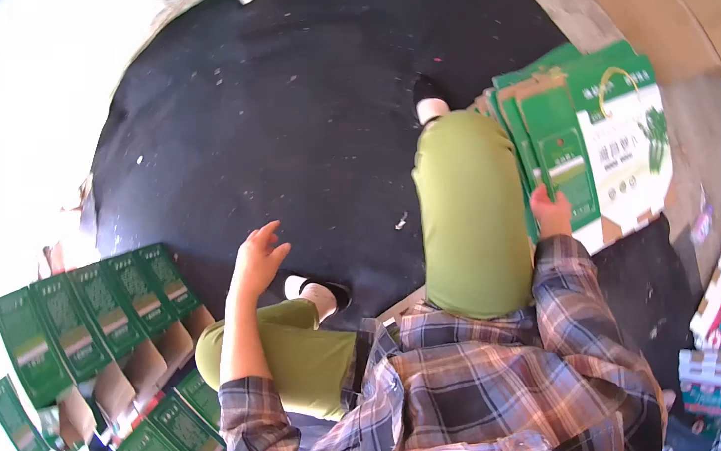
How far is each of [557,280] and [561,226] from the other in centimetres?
18.0

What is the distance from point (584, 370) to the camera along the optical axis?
0.584 ft

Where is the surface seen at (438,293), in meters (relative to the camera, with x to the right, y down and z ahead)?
(0.113, 0.099, 0.425)

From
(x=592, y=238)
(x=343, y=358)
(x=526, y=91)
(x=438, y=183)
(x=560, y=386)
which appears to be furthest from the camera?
(x=592, y=238)

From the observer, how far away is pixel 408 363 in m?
0.304

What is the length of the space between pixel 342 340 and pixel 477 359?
27.3 centimetres

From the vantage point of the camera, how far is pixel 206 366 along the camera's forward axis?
39.1 centimetres

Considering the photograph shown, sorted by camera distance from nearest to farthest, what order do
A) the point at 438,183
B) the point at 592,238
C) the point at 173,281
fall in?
1. the point at 438,183
2. the point at 592,238
3. the point at 173,281

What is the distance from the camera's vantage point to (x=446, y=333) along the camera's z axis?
0.367m

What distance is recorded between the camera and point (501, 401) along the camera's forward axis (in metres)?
0.190

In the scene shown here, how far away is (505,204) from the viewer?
0.316m

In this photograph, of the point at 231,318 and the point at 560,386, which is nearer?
the point at 560,386

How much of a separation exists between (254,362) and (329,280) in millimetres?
421

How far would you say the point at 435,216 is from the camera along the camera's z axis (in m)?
0.355

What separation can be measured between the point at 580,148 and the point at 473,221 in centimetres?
45.1

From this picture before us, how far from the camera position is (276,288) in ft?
2.491

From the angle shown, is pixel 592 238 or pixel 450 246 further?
pixel 592 238

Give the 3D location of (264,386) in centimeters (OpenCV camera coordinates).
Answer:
(-13.4, 21.1, 35.4)

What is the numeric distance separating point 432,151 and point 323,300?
1.527 feet

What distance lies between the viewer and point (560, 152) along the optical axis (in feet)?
1.796

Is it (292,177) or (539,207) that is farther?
(292,177)

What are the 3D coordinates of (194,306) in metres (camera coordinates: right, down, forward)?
(-0.546, 0.249, 0.854)

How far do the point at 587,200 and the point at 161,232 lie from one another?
1.262 m
